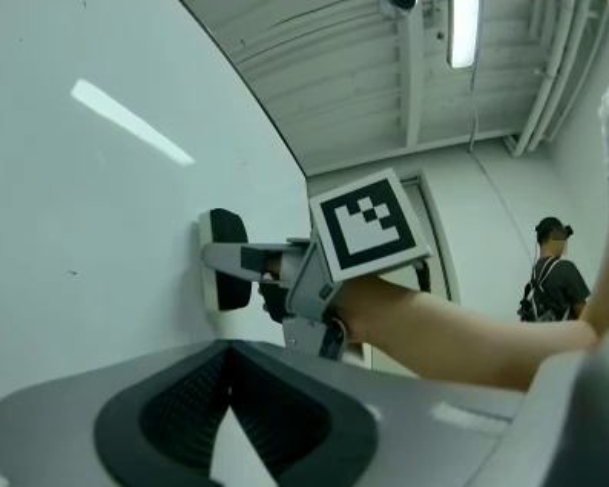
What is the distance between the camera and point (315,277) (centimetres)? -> 16.8 cm
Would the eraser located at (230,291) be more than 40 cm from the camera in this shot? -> No
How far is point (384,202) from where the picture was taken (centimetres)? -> 16.0 cm
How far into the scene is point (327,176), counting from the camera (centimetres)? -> 224.2 cm
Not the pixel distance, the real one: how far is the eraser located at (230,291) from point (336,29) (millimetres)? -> 1684 mm
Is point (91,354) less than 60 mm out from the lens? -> No
